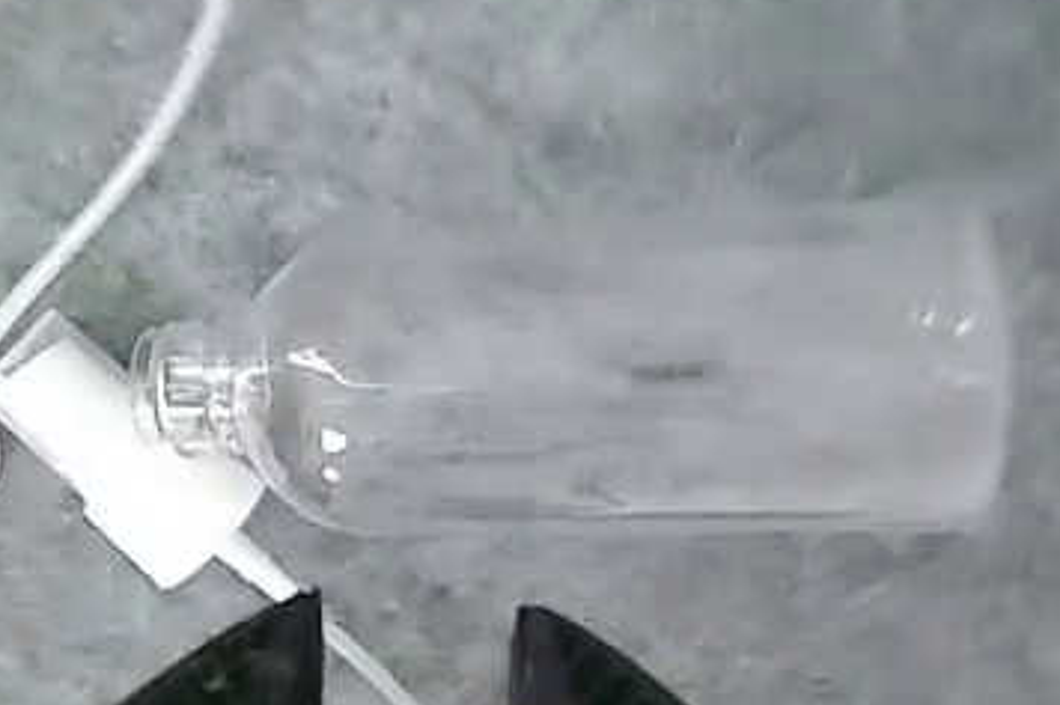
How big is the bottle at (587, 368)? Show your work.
Physical size ≈ 13.0 cm
Edges: (135, 371), (1007, 366)
Apparent size = sqrt((1007 - 135)^2 + (371 - 366)^2) = 872 px
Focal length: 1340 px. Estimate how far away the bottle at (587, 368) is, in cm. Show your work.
Distance from the camera = focal length * physical size / apparent size = 1340 * 13.0 / 872 = 20.0 cm
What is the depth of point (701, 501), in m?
0.212
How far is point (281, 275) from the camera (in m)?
0.198
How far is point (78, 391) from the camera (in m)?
0.196
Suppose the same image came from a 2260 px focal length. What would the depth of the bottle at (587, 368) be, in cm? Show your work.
Distance from the camera = focal length * physical size / apparent size = 2260 * 13.0 / 872 = 33.7 cm
